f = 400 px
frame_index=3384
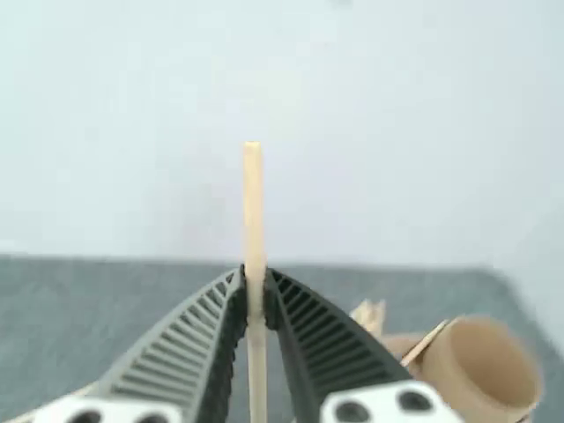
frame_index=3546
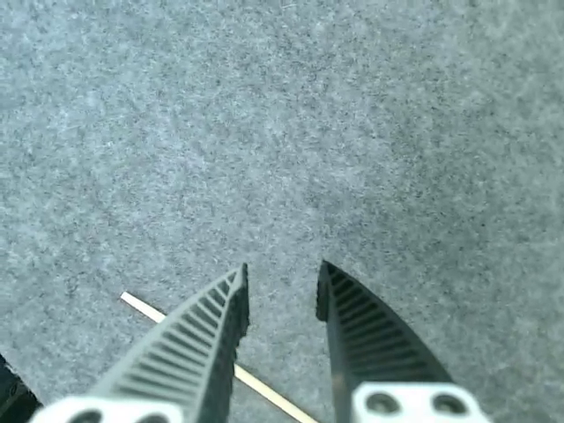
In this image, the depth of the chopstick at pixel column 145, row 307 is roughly 22.5 centimetres.
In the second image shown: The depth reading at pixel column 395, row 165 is 22.1 centimetres.
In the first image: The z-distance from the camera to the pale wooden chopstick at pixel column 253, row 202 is 12.9 centimetres.
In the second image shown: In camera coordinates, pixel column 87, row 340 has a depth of 22.6 centimetres.
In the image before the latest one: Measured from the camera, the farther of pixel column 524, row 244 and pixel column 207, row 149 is pixel column 524, row 244.
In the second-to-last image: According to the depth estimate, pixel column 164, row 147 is 43.5 centimetres from the camera.
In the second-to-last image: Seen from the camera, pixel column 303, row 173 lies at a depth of 49.5 centimetres.
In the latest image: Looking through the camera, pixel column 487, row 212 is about 22.8 centimetres away.
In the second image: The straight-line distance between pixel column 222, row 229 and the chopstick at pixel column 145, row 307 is 6.2 centimetres.
